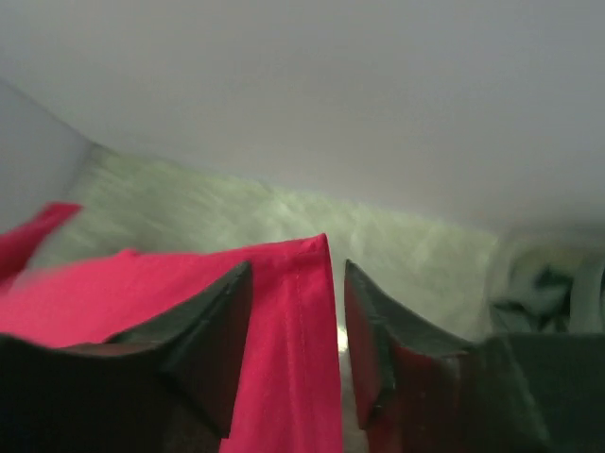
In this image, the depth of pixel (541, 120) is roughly 22.1 centimeters.
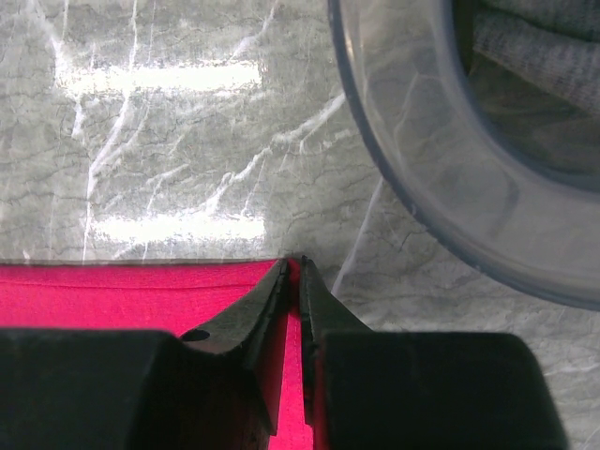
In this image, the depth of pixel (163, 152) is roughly 13.9 centimeters.
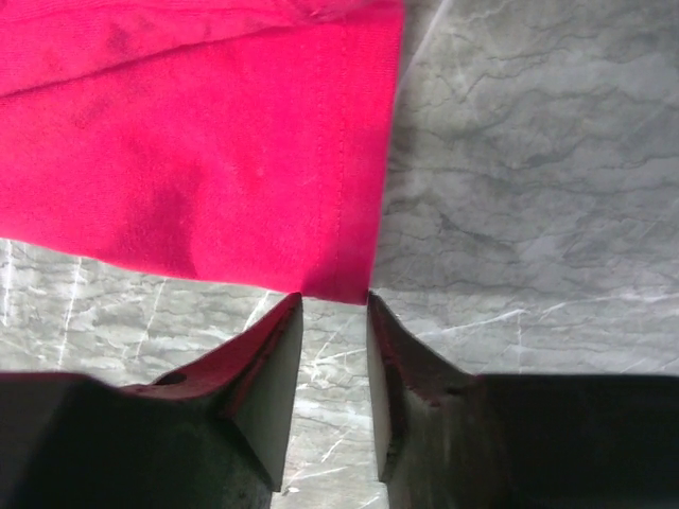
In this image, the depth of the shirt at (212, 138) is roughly 12.8 centimeters.
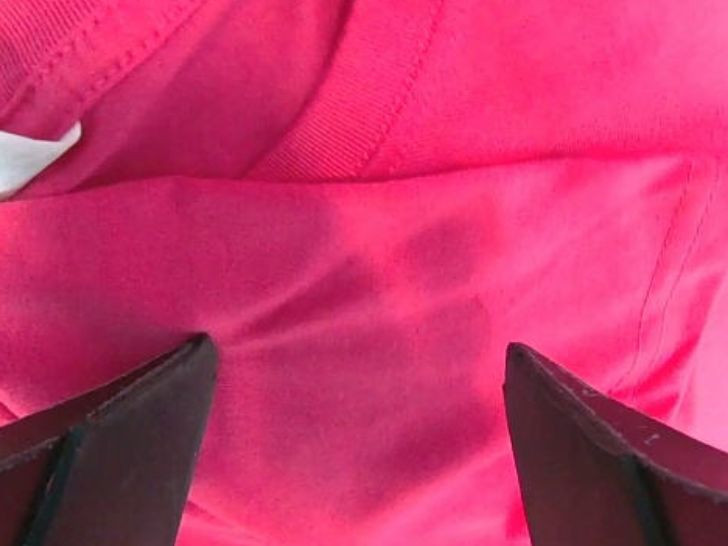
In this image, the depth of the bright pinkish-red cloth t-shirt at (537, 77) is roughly 14.0 centimeters.
